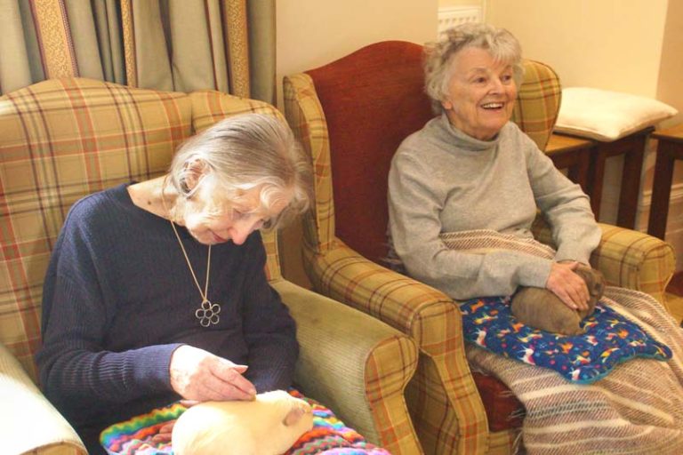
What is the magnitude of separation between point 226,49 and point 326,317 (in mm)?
751

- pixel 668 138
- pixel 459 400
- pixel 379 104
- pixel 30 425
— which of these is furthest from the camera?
pixel 668 138

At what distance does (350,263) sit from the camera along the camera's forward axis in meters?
1.87

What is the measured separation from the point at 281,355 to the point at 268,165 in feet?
1.39

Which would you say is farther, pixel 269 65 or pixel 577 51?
pixel 577 51

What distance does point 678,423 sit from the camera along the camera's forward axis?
1679mm

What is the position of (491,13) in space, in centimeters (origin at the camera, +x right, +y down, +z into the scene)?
(76, -109, 371)

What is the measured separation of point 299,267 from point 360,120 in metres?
0.54

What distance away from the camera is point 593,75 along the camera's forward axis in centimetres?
331

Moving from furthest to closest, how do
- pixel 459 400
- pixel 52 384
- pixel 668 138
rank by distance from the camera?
pixel 668 138, pixel 459 400, pixel 52 384

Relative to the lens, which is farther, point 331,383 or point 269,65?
point 269,65

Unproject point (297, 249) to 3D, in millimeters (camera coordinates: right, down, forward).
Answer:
(-137, 68, 2270)

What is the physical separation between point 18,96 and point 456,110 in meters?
1.09

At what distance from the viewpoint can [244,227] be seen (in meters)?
1.34

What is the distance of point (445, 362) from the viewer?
165cm

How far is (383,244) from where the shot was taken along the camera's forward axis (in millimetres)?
2057

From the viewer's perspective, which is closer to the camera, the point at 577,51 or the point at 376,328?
the point at 376,328

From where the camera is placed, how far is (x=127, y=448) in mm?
1266

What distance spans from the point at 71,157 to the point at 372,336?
0.74 meters

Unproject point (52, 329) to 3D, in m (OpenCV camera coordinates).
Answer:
(-0.53, 0.19, 1.33)

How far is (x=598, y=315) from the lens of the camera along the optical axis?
183 cm

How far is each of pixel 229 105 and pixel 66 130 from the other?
0.39m

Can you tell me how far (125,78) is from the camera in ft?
5.78
